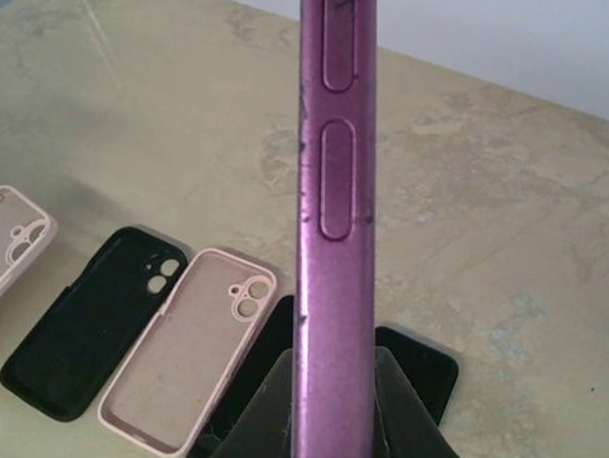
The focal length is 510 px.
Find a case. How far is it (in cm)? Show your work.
Pixel: (162, 394)
Endpoints: (134, 441), (244, 258)
Span in pixels = sqrt((244 - 134)^2 + (441 - 258)^2) = 214 px
Real span ≈ 15.3 cm
Distance from the camera = focal length * real span / span in pixels = 510 * 15.3 / 214 = 36.5 cm
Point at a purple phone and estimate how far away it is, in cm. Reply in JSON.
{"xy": [334, 377], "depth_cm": 5.7}
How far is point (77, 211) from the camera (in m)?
0.463
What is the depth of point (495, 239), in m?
0.426
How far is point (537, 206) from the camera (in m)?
0.442
